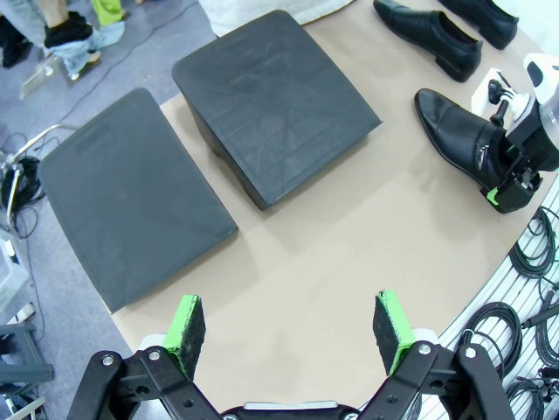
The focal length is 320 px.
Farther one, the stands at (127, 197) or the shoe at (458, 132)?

The shoe.

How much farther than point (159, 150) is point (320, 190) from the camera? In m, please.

Around 0.082 m.

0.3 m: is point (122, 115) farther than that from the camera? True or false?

True.

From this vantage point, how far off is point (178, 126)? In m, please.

Around 0.518 m.

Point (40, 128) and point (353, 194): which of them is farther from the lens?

Point (40, 128).

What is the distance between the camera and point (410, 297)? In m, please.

Around 0.430 m.

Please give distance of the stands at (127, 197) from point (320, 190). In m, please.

Around 0.281 m.

